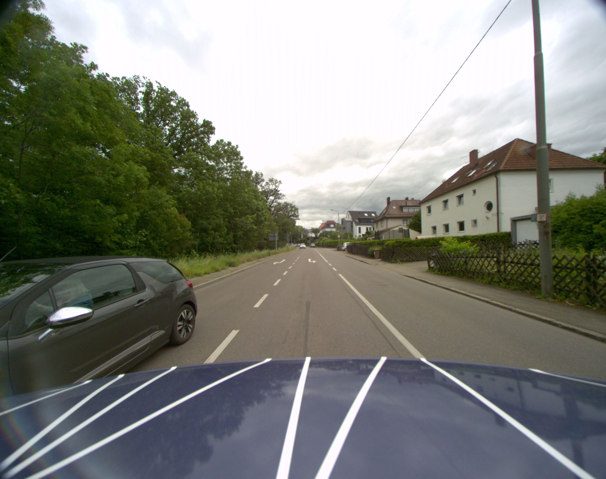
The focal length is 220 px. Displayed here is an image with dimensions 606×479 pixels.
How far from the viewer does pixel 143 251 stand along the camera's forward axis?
1502cm

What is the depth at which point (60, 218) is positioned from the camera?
9.46 metres

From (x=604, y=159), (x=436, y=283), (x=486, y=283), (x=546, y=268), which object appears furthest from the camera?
(x=604, y=159)

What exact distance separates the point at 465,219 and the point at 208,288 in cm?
2499

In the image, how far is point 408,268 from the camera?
1370 centimetres

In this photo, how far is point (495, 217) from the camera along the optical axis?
18.9 m

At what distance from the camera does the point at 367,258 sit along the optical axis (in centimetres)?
2257

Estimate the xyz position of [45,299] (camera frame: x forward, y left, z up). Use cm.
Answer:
(199, 223, -53)

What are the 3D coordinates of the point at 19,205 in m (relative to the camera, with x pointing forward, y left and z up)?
(7.92, 9.63, 1.16)

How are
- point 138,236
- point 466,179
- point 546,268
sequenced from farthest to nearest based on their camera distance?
point 466,179 > point 138,236 > point 546,268

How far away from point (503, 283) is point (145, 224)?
18719 mm

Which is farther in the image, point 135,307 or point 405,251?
point 405,251

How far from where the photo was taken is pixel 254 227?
1203 inches

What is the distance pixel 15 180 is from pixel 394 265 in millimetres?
19564

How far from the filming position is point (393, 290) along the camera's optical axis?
7.57 meters

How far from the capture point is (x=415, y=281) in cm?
922

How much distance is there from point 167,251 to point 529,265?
62.9ft

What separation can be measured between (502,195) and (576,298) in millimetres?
17839

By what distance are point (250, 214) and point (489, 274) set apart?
27.7m

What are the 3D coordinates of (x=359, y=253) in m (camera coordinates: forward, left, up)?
(27.32, -6.95, -1.75)

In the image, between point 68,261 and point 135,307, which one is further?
point 68,261

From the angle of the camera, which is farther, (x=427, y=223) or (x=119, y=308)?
(x=427, y=223)

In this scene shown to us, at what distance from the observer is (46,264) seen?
9.93m
